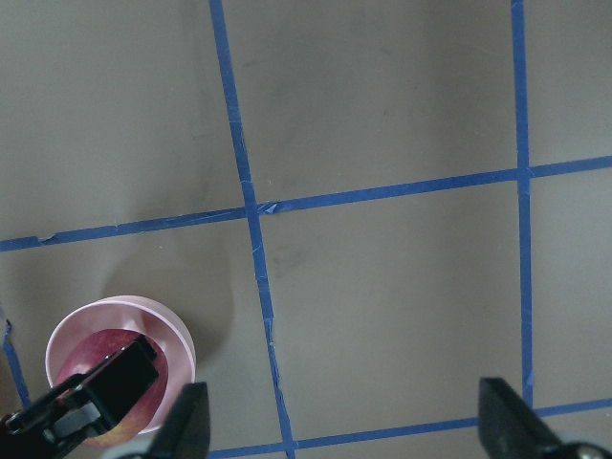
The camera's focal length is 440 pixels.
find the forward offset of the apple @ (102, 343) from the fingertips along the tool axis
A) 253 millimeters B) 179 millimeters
B
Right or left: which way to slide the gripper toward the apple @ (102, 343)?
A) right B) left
B
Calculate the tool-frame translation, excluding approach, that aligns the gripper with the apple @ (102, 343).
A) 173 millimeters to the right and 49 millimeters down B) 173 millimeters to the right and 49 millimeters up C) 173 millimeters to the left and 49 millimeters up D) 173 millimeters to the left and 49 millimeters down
D
